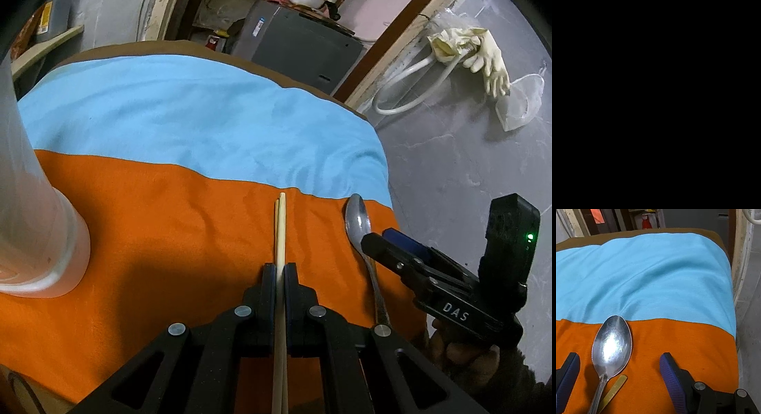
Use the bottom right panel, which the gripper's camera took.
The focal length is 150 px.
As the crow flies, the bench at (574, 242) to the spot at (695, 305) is 29 cm.
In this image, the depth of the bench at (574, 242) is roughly 28 cm.
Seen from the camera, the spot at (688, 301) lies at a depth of 16 cm.
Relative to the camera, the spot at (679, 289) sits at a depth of 16 cm.
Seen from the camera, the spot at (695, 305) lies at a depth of 15 cm.
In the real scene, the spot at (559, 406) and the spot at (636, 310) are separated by 11 cm, point to point.
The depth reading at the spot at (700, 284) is 17 cm.
